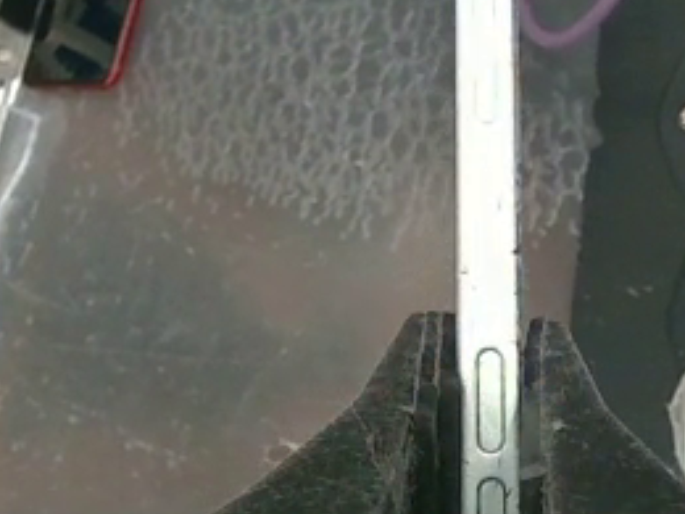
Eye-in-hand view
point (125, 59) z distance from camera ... 642 mm
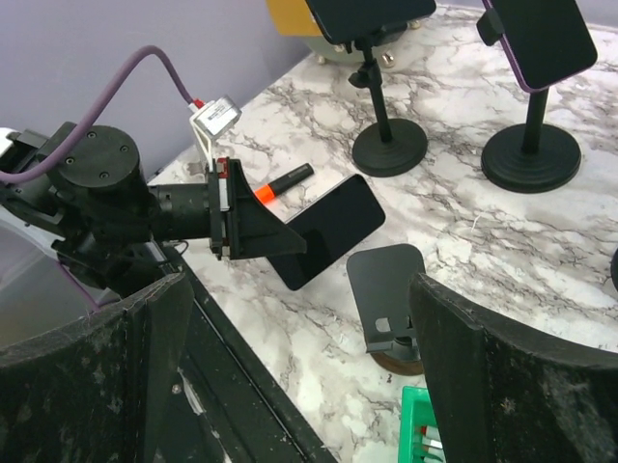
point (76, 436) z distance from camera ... 78 mm
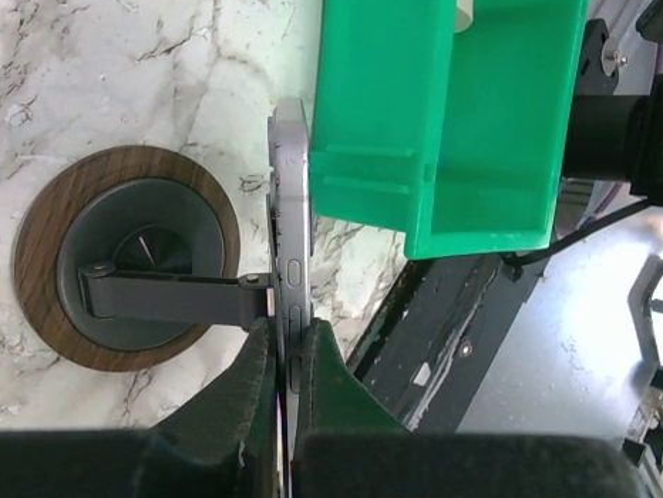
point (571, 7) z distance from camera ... 285 mm
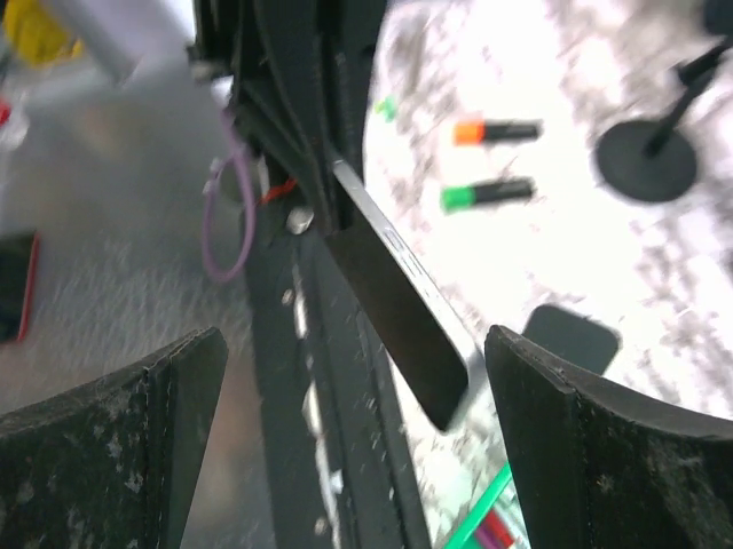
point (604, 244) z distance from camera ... 493 mm
